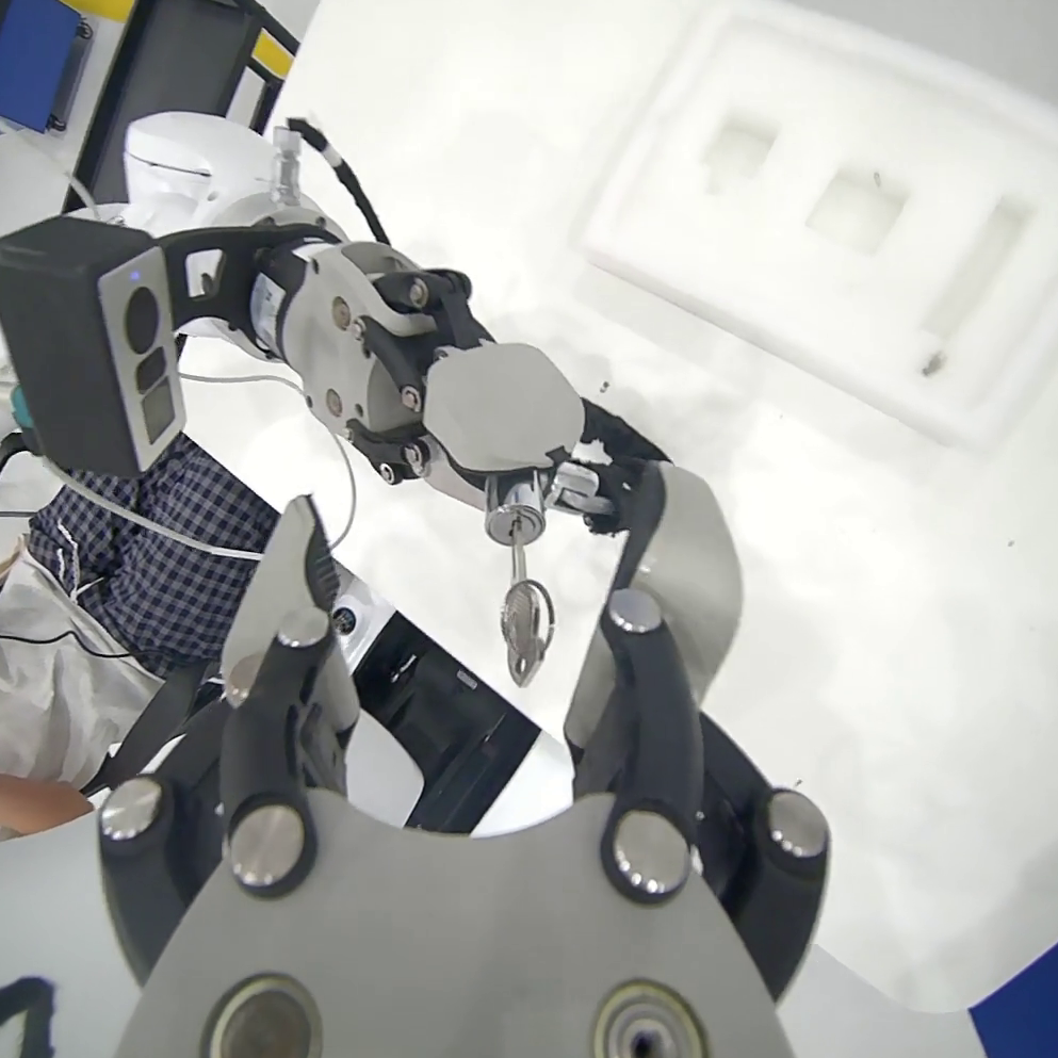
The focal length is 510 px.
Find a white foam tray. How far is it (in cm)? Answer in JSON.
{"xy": [847, 199], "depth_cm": 33.0}
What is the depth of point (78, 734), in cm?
68.7
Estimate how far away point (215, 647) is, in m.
0.765
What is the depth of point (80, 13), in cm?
149.2
